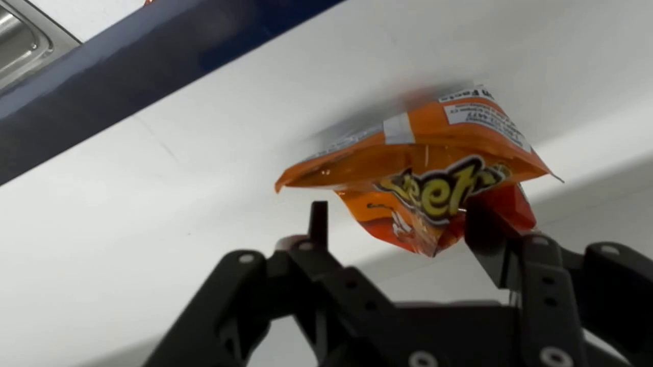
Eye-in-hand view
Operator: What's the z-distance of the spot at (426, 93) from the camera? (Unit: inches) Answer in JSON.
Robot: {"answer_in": 6.5}
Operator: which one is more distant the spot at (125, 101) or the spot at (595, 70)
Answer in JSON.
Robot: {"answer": "spot at (595, 70)"}
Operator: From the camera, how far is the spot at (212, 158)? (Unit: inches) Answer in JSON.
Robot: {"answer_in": 6.7}
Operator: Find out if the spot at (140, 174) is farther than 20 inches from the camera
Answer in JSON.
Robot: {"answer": false}
